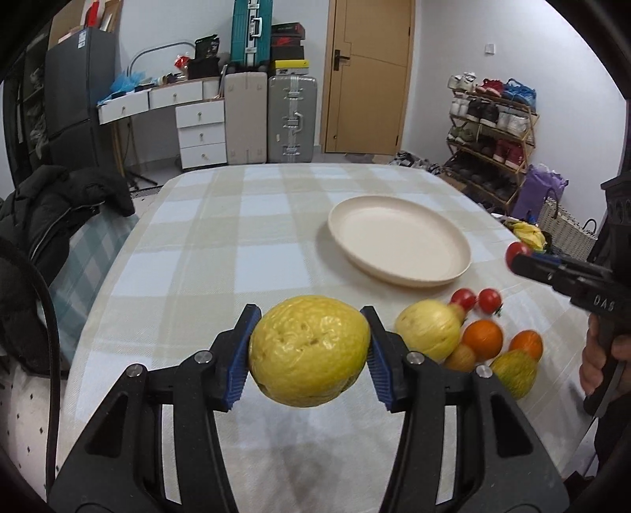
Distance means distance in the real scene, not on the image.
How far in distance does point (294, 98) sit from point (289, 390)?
2015mm

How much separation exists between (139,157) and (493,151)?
130.18 inches

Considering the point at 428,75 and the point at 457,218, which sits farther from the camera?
the point at 428,75

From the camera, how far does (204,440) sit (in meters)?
0.04

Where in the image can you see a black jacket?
(59,213)

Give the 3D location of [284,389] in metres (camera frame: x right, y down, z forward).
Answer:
(-0.009, 0.053, 0.078)

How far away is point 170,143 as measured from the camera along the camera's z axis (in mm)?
2009

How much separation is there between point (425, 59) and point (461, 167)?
153.3 centimetres

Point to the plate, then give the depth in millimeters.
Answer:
(398, 241), 350 millimeters

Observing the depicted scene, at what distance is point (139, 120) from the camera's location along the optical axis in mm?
1750

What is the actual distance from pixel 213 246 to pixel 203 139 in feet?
5.96

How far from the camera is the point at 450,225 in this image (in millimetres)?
351

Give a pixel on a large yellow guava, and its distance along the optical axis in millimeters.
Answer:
[310,349], 81 millimeters

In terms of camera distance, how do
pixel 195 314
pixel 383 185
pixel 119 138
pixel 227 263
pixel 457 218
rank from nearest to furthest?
pixel 195 314 < pixel 227 263 < pixel 457 218 < pixel 383 185 < pixel 119 138

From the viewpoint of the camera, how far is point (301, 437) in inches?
5.63

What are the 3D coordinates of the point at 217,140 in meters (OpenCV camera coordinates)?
(-0.754, -0.880, 1.758)

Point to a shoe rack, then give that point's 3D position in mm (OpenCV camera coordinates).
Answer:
(493, 130), at (1461, -920, 1321)

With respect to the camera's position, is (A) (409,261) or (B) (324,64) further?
(B) (324,64)

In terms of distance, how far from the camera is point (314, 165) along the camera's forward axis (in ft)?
2.07

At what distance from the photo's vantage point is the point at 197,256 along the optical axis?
30.7 cm

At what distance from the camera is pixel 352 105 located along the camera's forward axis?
90.61 inches
